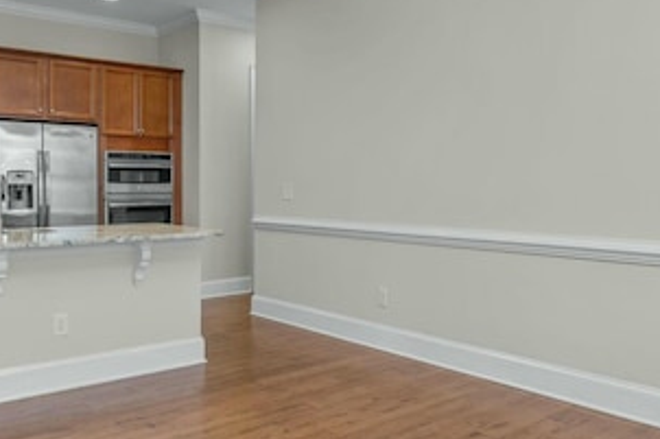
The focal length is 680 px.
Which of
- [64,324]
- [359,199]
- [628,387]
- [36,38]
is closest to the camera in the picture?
[628,387]

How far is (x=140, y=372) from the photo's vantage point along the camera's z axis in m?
4.21

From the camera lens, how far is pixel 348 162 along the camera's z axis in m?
5.09

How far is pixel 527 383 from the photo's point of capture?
3.83 meters

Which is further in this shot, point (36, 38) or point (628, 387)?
point (36, 38)

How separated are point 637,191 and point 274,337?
287 cm

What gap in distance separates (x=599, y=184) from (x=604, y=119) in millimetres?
342

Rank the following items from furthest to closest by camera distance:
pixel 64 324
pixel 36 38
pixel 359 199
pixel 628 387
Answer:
pixel 36 38 > pixel 359 199 > pixel 64 324 > pixel 628 387

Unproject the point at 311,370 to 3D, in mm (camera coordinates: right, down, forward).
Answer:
(-107, 932, 4271)

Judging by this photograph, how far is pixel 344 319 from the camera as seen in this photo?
5108 mm

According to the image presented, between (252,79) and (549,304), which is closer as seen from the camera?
(549,304)

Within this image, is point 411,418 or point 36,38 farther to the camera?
point 36,38

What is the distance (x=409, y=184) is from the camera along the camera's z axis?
4.60 meters

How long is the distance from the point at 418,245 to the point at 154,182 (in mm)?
3360

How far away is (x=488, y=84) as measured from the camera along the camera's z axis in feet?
13.1

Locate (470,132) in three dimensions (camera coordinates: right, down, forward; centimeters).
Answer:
(88, -55, 413)

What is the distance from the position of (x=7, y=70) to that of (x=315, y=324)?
11.4 ft

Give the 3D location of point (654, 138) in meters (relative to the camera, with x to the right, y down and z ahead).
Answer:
(1.59, -0.40, 3.22)

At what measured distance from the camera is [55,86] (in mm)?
6228

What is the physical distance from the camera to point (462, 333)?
14.0 ft

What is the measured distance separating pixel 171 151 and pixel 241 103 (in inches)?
34.3

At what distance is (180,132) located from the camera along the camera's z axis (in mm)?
7010

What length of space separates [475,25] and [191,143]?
369 centimetres
